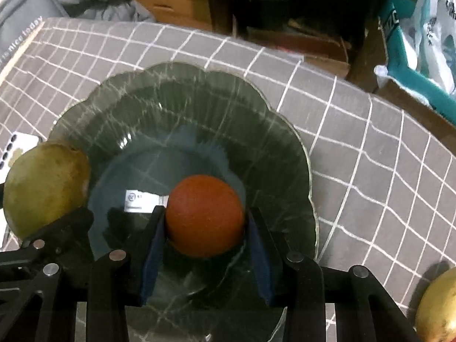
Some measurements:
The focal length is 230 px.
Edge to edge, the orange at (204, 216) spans 4.0 cm.
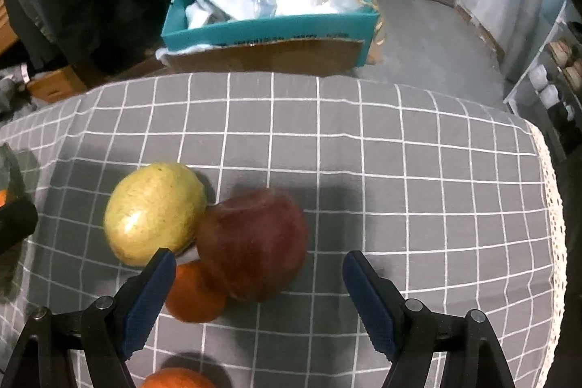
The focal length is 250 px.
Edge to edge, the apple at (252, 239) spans 6.1 cm.
